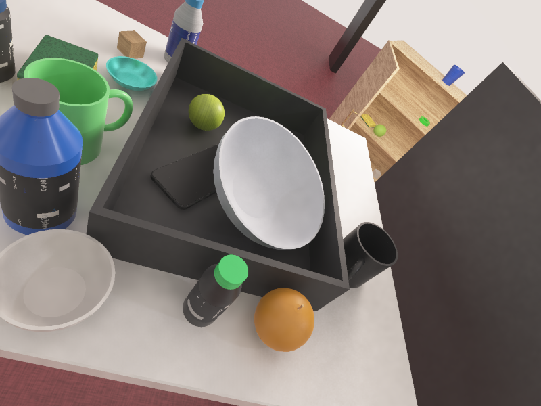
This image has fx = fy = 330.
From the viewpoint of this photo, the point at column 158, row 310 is 36 cm away.
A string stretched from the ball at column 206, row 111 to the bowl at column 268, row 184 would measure 15 cm.
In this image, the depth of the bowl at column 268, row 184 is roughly 51 cm.
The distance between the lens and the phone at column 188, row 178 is 48 cm.
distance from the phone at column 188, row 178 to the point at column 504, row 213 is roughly 53 cm
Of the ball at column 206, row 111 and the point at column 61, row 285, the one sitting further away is the ball at column 206, row 111.
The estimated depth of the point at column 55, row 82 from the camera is 40 cm.
